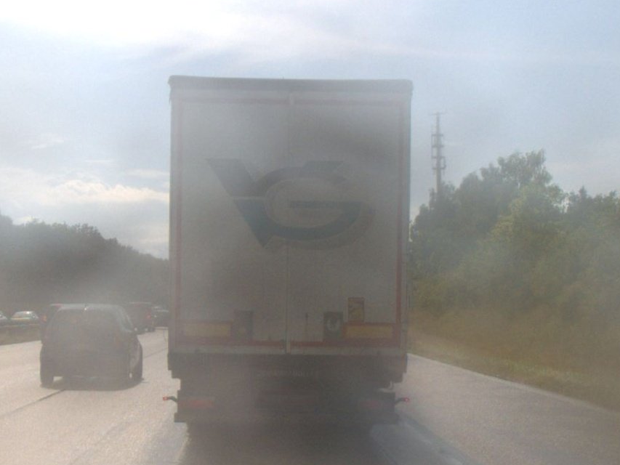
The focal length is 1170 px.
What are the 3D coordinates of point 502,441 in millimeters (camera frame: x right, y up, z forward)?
(2296, -2370, 13933)

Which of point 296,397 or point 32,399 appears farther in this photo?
point 32,399

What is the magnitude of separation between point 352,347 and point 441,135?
2.30 meters

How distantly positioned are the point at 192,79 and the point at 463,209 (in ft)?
10.2

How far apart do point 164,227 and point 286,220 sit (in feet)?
4.17

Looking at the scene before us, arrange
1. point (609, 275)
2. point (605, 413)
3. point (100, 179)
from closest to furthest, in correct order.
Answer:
1. point (100, 179)
2. point (605, 413)
3. point (609, 275)

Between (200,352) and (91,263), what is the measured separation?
1.42 m

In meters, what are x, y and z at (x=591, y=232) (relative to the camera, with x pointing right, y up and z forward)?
(12.69, 0.01, 53.48)

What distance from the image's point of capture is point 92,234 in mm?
11922

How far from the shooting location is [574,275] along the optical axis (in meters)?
54.7

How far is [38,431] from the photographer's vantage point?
14.4 metres

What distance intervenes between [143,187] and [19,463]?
9.63 feet

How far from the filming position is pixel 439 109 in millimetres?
12331

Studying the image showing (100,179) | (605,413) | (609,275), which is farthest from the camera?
(609,275)

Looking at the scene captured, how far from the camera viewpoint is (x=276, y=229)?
12321 millimetres

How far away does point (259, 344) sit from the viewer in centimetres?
1216

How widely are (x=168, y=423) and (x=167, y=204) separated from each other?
2151mm

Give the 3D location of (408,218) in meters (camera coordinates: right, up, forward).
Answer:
(1.03, 0.14, 12.27)

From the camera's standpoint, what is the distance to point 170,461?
11.9 m

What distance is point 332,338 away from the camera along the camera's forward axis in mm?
12383

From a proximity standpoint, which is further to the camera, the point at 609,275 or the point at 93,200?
the point at 609,275

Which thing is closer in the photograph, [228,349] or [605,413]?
[228,349]

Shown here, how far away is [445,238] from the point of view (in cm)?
1223
